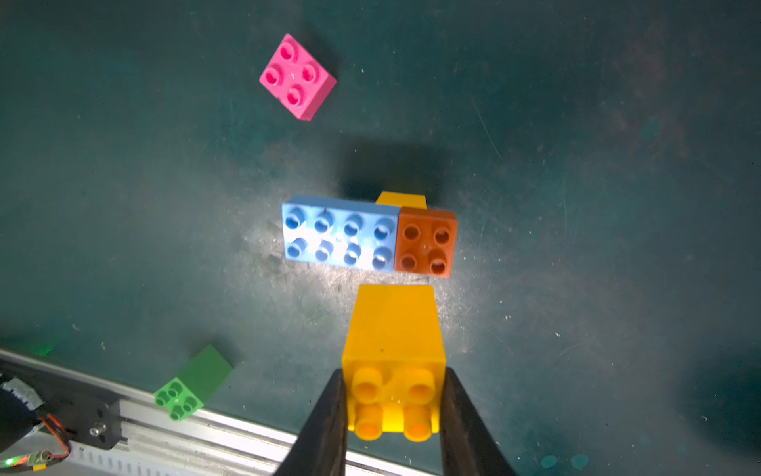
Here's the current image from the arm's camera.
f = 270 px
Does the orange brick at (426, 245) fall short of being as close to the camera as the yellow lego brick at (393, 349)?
yes
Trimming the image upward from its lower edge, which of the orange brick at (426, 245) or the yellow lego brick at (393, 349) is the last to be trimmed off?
the orange brick
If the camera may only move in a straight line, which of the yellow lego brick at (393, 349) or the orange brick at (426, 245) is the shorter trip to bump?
the yellow lego brick
